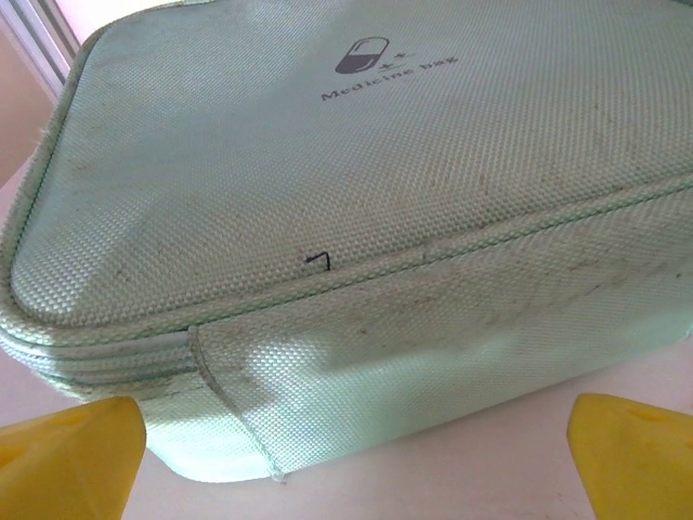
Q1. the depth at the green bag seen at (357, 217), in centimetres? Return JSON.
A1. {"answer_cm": 10.5}

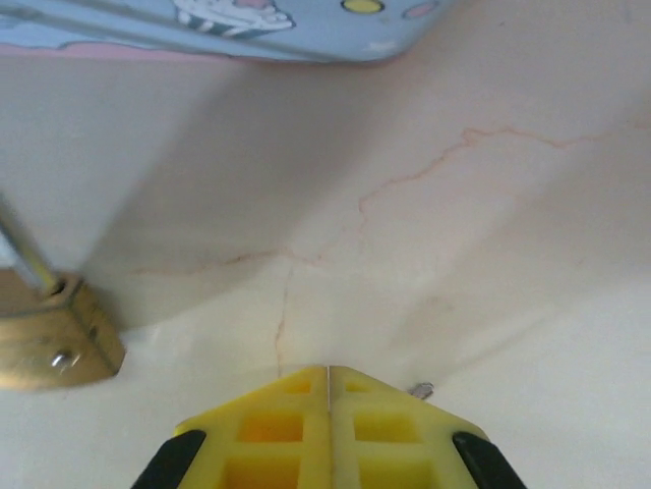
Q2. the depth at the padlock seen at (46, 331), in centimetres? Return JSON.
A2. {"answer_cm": 7.3}

